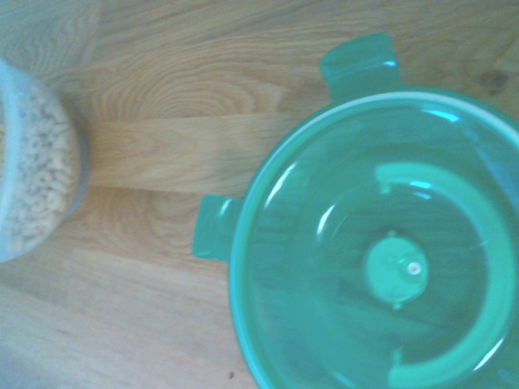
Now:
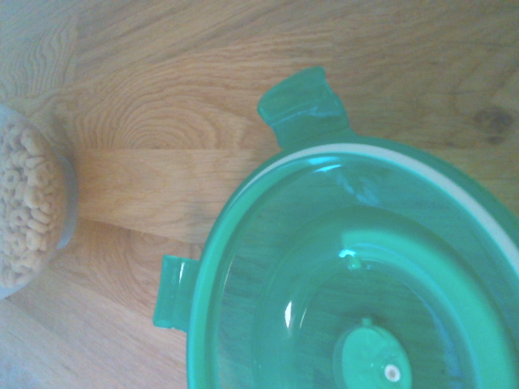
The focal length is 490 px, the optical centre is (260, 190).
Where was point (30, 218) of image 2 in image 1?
[54, 179]
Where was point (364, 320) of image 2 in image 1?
[390, 232]
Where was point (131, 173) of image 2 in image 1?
[157, 140]
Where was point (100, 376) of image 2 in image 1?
[107, 330]
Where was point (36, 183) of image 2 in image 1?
[65, 146]
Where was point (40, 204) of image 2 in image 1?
[66, 166]
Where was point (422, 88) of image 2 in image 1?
[443, 59]
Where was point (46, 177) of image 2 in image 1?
[72, 142]
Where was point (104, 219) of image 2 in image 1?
[121, 184]
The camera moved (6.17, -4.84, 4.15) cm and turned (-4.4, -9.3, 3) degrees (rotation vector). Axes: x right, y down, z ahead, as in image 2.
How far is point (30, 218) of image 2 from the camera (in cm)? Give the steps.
Same point in image 1: (54, 179)
Lens distortion: small
Corrected for the turn = (54, 179) rotated by (4.4, 9.3, -3) degrees = (141, 151)
Disparity in x = 141 − 30 = 111 px
Pixels from centre = 141 − 260 = -119 px
Depth = (focal length × move right − pixels from centre × move ahead) ÷ disparity = (490 × 6.17 − (-119) × 4.15) ÷ 111 = (3023.3 − (-493.85)) ÷ 111 = 3517.15 ÷ 111 = 31.7 cm
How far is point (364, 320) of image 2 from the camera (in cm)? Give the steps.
Same point in image 1: (390, 232)
Lens distortion: small
Corrected for the turn = (390, 232) rotated by (4.4, 9.3, -3) degrees = (480, 186)
Disparity in y = 186 − 320 = -134 px
Pixels from centre = 186 − 190 = -4 px
Depth = (focal length × move down − pixels from centre × move ahead) ÷ disparity = (490 × (-4.84) − (-4) × 4.15) ÷ (-134) = (-2371.6 − (-16.6)) ÷ (-134) = -2355 ÷ (-134) = 17.6 cm
